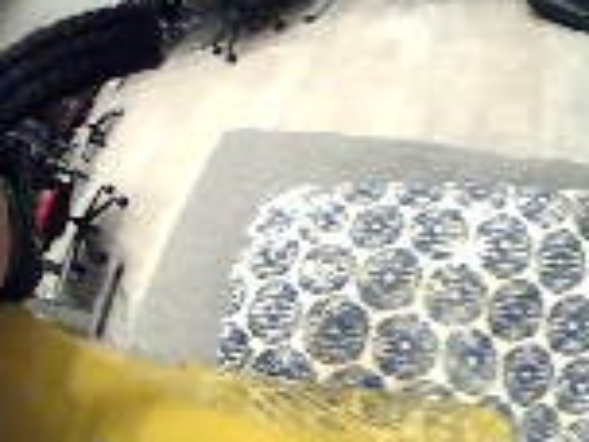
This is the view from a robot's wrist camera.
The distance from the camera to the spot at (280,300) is 185 mm.
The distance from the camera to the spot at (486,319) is 141 mm.
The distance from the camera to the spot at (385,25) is 1274 mm.
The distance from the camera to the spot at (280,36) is 1761 mm.
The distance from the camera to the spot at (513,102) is 765 mm.
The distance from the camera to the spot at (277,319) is 178 mm.
